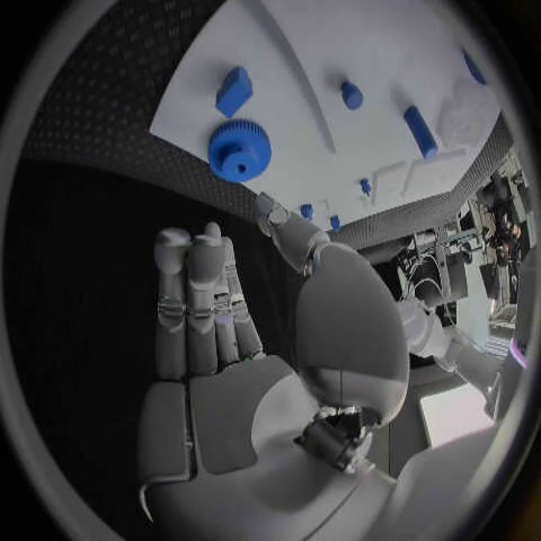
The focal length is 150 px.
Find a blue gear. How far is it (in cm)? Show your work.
Location: (239, 151)
Edges: (240, 120), (240, 182)
Size in the image = 182 − 120 = 62 px
True size ≈ 4.9 cm
Depth = focal length × true size / size in the image = 150 × 4.9 / 62 = 11.9 cm
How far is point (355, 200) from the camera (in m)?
0.240
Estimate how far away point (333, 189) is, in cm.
21.1
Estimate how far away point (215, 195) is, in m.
0.204
